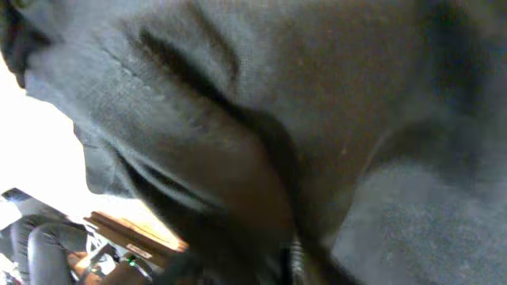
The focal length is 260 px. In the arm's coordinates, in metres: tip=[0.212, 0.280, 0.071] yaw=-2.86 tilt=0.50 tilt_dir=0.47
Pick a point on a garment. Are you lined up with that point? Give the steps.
Garment: at (287, 117)
Where the gripper would land: (305, 154)
Offset right in the picture ≈ -0.013 m
Offset up in the picture ≈ 0.019 m
Picture right, in the arm's axes = (cos(yaw), sin(yaw)) = (cos(-2.86), sin(-2.86)) = (-0.961, -0.278)
Picture up, in the arm's axes = (-sin(yaw), cos(yaw)) = (0.278, -0.961)
Move = offset right × picture right + offset up × picture up = -0.013 × (-0.961, -0.278) + 0.019 × (0.278, -0.961) = (0.018, -0.015) m
Goal = tip + move = (0.212, 0.280) + (0.018, -0.015) = (0.230, 0.265) m
Distance to move = √(0.018² + (-0.015)²) = 0.023 m
Lined up (within 0.02 m)? 0.023 ≥ 0.02, so no
